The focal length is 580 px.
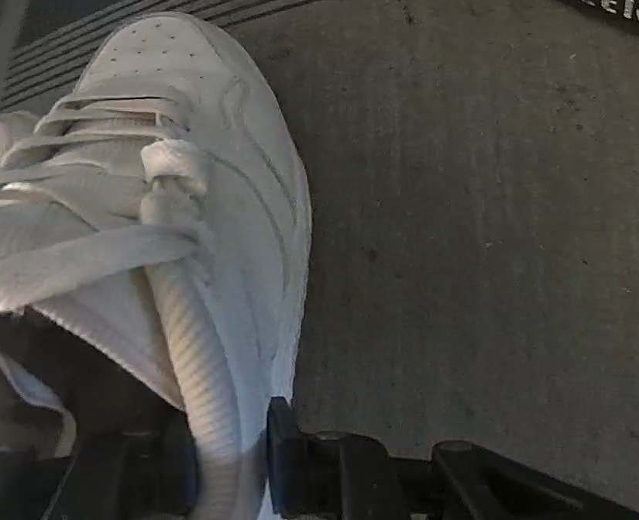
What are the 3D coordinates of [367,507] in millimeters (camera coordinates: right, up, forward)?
(7, -33, 74)

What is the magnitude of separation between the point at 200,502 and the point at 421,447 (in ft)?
0.407

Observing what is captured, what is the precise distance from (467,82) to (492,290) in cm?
8.8

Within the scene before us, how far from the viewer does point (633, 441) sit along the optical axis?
0.176 meters

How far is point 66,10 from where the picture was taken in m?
0.377

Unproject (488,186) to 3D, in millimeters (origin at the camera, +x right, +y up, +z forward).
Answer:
(67, 29, 221)

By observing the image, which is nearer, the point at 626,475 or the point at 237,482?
the point at 237,482

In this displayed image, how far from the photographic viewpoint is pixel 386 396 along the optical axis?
21.9 centimetres

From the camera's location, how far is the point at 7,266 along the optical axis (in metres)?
0.088

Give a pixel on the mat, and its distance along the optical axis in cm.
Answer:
(565, 272), 20.1 cm

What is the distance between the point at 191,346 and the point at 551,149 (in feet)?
0.558

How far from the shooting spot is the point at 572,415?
0.188 metres

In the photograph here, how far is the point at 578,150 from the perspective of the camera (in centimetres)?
20.8

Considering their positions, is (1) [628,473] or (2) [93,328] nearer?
(2) [93,328]

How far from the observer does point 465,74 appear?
234mm

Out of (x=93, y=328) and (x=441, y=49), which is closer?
(x=93, y=328)

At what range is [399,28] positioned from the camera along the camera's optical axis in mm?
252

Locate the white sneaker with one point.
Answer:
(170, 194)

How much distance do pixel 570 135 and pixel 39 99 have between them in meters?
0.336
